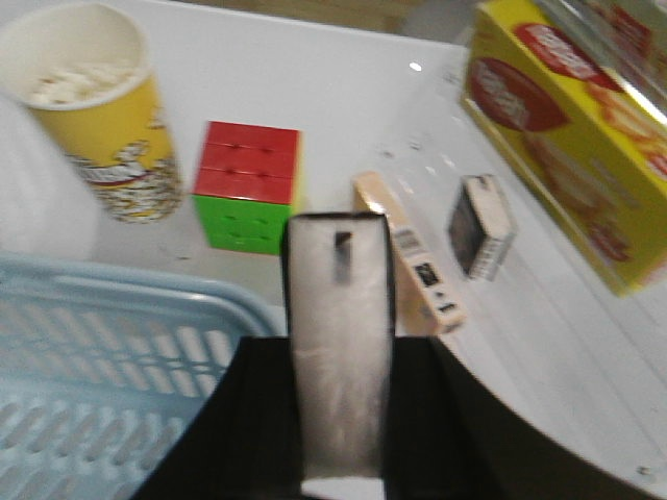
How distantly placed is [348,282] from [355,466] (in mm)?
34

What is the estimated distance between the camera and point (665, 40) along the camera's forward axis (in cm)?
27.7

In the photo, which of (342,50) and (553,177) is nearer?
(553,177)

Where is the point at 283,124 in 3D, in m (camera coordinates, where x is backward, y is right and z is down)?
(-0.611, -0.055, -0.135)

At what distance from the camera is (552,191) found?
1.186ft

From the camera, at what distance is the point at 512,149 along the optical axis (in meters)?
0.387

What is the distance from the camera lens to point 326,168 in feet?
1.890

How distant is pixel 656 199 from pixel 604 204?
37 mm

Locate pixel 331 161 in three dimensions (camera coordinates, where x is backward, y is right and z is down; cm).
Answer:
(-58.1, 0.2, -8.6)

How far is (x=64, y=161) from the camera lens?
1.859ft

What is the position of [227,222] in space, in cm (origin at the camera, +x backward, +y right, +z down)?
(-46.6, -9.3, -1.4)

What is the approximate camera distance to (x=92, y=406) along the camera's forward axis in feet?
1.391

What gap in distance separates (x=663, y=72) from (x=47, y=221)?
21.06 inches

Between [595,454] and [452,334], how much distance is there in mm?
158

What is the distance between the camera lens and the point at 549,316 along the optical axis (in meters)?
0.496

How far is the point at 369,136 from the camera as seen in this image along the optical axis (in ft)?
1.989

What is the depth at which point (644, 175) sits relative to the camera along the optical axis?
287 mm

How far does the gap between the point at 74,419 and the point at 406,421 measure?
0.414 metres

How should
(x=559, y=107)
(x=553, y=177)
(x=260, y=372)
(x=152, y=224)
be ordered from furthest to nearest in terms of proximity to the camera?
(x=152, y=224), (x=553, y=177), (x=559, y=107), (x=260, y=372)

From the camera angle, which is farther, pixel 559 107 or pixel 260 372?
pixel 559 107

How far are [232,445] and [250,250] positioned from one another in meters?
0.432

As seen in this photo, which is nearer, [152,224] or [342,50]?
[152,224]

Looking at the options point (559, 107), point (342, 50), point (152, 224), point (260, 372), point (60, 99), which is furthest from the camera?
point (342, 50)
